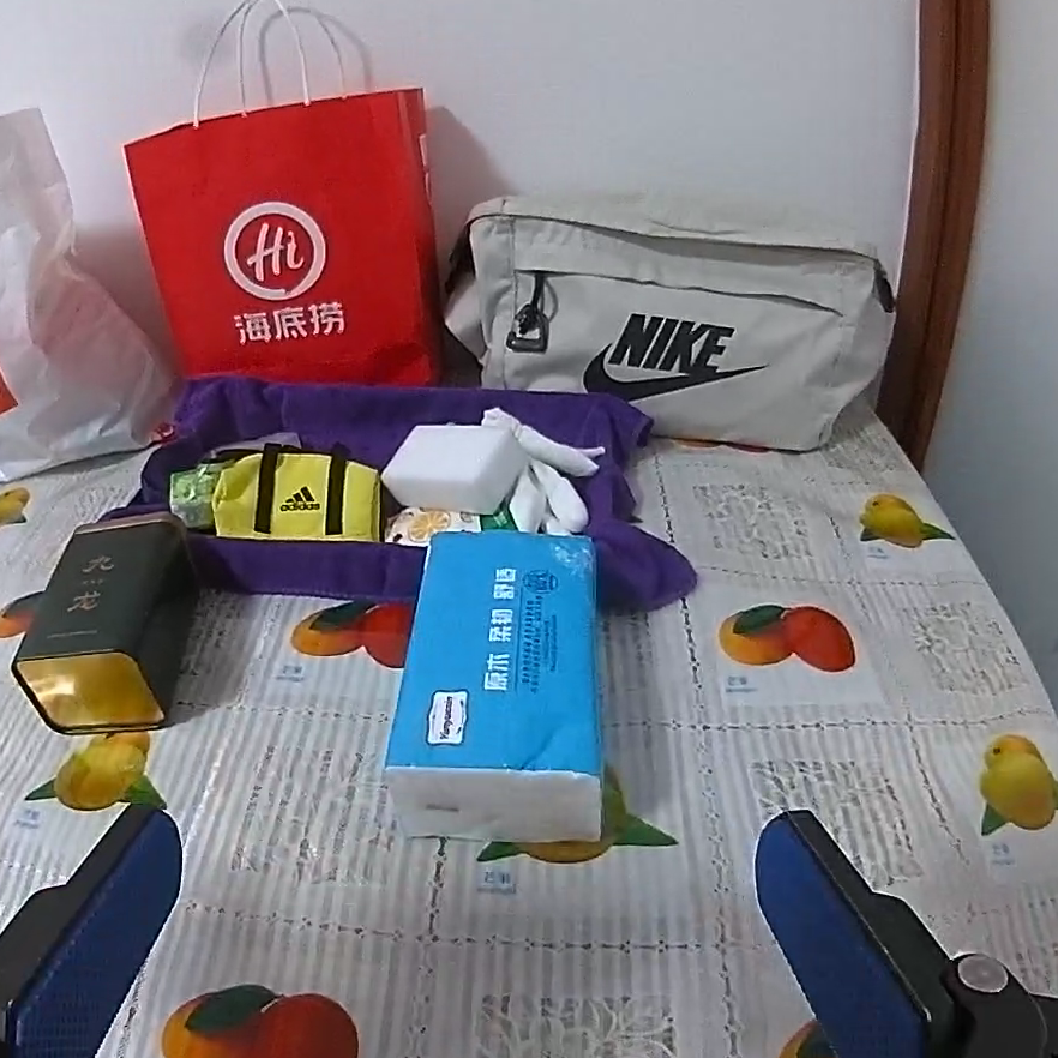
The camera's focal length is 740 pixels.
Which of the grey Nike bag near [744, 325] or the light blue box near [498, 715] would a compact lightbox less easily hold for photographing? the grey Nike bag
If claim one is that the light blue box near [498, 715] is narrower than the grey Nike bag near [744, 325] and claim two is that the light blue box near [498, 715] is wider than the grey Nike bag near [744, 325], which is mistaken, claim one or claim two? claim two
